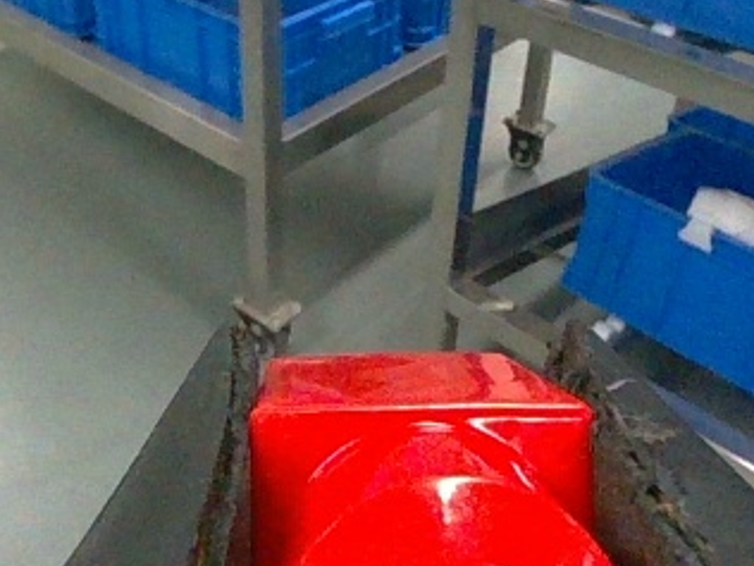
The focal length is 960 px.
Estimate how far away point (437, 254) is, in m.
1.24
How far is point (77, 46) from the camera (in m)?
1.60
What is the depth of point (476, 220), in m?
1.30
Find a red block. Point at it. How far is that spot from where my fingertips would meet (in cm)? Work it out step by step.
Where the fingertips would meet: at (400, 363), depth ≈ 10.1 cm
Red block: at (433, 562), depth ≈ 6.7 cm
Ahead = object depth − fingertip depth = 6.7 − 10.1 = -3.4 cm
Right of the fingertips ≈ -0.1 cm
Down from the fingertips ≈ 0.6 cm
Straight-line distance = √(ahead² + right² + down²) = √((-3.4)² + (-0.1)² + 0.6²) = 3.5 cm
